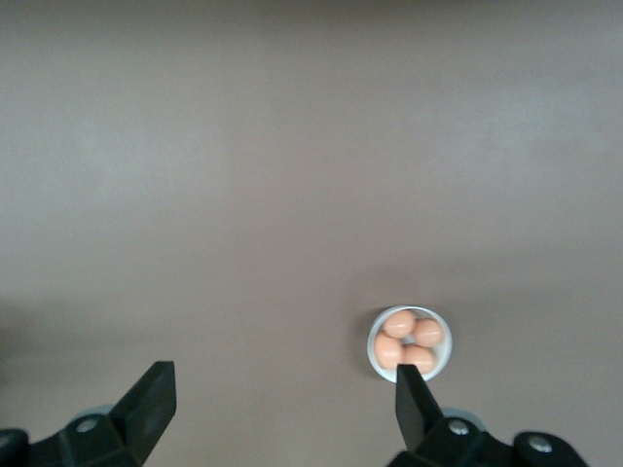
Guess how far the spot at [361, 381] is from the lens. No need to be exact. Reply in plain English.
That's 59 cm.

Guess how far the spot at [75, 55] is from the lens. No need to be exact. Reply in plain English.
That's 53 cm.

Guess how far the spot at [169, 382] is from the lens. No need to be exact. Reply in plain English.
That's 15 cm.

